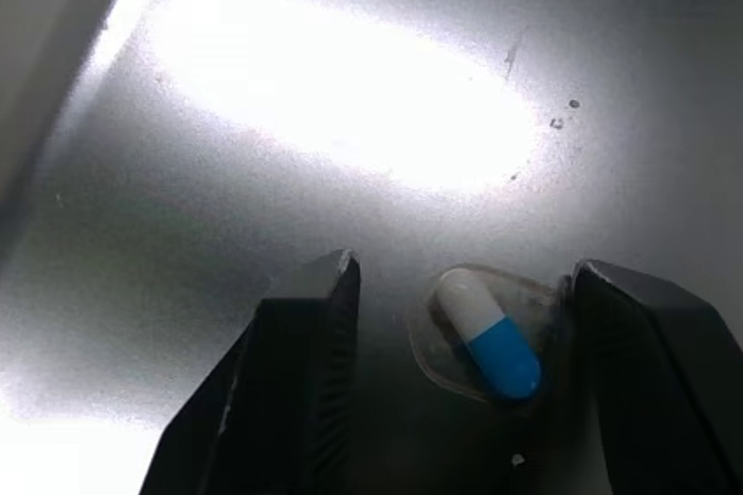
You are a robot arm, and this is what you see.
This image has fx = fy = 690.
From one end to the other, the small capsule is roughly 2.1 cm.
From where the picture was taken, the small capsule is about 9.9 cm away.
